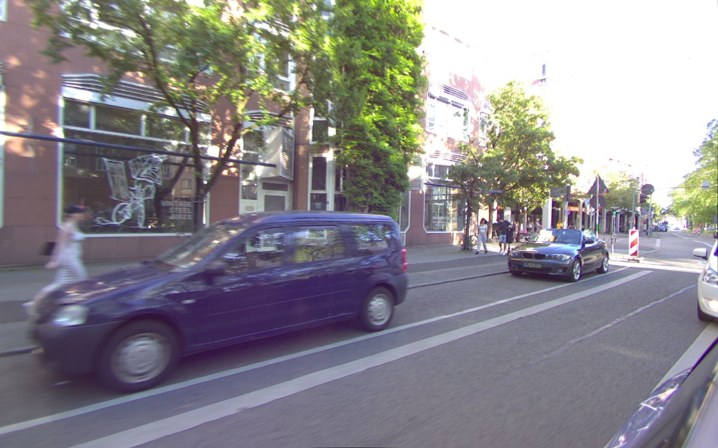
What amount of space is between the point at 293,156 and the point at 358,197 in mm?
2881

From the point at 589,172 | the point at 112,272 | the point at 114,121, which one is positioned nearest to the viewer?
the point at 112,272

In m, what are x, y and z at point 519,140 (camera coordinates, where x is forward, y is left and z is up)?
(22.69, -10.12, 4.63)

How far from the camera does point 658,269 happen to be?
11888 mm

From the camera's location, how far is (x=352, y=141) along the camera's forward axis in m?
13.6

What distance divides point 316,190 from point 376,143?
280 cm

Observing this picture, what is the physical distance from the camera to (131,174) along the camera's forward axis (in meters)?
11.0

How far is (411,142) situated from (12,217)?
1293 centimetres

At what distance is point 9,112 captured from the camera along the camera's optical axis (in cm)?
926

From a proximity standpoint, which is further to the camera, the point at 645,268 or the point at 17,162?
the point at 645,268

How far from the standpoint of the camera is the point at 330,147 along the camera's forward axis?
45.0 feet

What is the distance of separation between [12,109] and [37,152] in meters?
1.10

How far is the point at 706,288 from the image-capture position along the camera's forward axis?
5.67 m

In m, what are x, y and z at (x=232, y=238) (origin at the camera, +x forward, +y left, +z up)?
(3.92, 1.28, -0.19)

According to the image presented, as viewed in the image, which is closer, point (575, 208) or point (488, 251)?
point (488, 251)

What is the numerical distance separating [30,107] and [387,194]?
11213 millimetres

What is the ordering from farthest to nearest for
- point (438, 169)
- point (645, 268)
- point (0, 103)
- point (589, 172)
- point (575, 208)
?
point (575, 208)
point (589, 172)
point (438, 169)
point (645, 268)
point (0, 103)

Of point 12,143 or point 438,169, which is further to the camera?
point 438,169

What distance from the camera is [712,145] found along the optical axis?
2149 inches

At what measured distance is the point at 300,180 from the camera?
13824mm

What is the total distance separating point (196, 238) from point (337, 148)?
9444 millimetres

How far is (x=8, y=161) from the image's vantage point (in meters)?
9.27

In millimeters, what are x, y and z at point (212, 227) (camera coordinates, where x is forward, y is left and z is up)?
(4475, 1711, -93)
